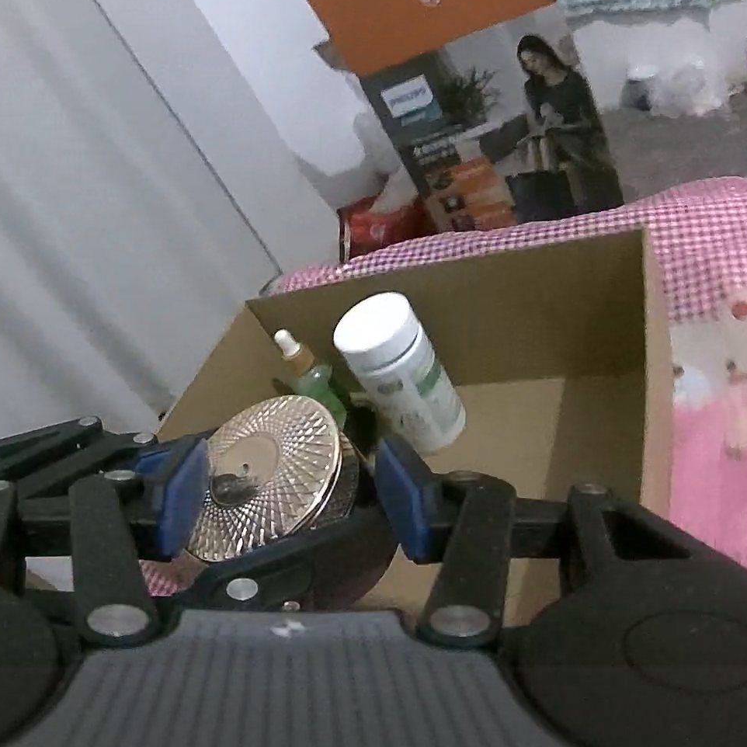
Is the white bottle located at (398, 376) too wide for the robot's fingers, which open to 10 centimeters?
no
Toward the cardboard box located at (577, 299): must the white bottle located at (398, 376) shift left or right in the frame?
right
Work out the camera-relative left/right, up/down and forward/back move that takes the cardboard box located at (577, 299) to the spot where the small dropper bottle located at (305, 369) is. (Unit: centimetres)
16.4 centimeters left, 5.0 centimeters down, 10.9 centimeters forward
